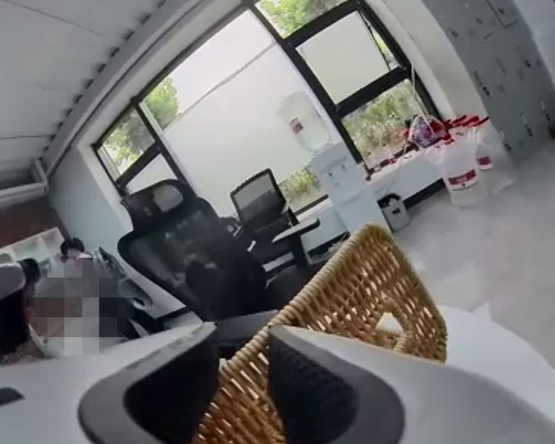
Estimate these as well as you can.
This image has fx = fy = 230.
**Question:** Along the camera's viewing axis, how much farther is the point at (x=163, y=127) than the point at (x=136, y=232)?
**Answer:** 1.62 m

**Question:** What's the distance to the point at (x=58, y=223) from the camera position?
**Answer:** 2.55 m

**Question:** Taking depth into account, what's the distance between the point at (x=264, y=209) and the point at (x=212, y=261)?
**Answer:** 1.15 m

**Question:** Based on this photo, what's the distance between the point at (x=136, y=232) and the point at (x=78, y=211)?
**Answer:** 2.85 m

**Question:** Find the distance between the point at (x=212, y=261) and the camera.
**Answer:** 0.93 m

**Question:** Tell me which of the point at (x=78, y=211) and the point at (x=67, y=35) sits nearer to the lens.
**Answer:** the point at (x=67, y=35)

